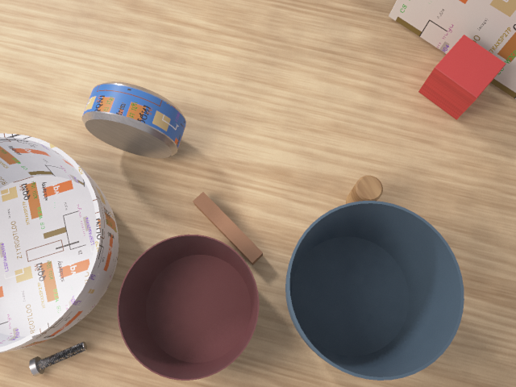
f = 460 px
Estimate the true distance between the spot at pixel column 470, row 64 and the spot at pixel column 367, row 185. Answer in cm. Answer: 15 centimeters.
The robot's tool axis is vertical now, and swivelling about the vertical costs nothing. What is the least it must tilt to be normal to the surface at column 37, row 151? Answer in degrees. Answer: 87 deg.
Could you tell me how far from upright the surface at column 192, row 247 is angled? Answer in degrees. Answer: 9 deg.
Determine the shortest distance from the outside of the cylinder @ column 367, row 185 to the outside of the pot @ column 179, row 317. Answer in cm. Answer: 11 centimeters.
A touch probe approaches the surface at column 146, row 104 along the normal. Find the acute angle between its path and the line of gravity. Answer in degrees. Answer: 26 deg.
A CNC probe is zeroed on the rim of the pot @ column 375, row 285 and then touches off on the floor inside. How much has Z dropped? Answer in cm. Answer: 9 centimeters.
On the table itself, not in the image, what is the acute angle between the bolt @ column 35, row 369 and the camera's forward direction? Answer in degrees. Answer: 68 deg.
